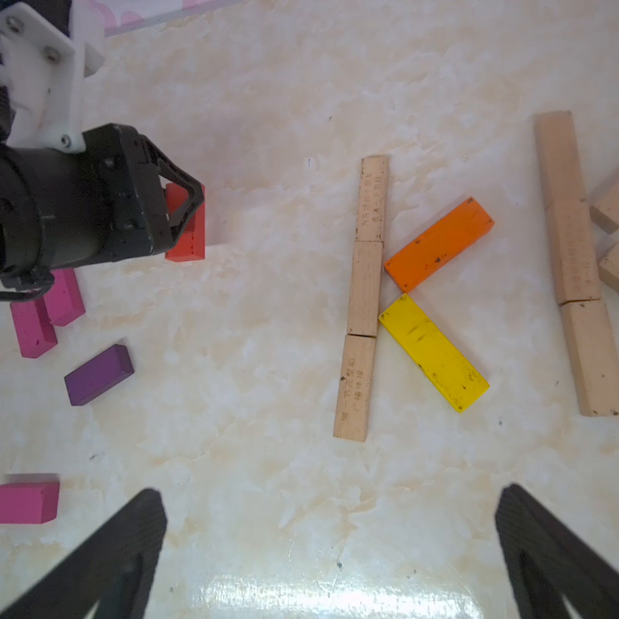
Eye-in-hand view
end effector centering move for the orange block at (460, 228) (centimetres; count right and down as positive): (+10.9, -1.7)
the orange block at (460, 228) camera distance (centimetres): 28.4
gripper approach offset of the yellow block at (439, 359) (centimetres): 16.0
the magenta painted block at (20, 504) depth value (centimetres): 30.8
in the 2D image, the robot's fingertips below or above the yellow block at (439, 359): below
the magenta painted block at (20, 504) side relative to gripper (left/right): left
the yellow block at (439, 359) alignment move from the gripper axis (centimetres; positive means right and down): (+8.7, +6.2)
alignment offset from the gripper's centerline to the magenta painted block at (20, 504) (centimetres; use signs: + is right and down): (-27.2, +19.4)
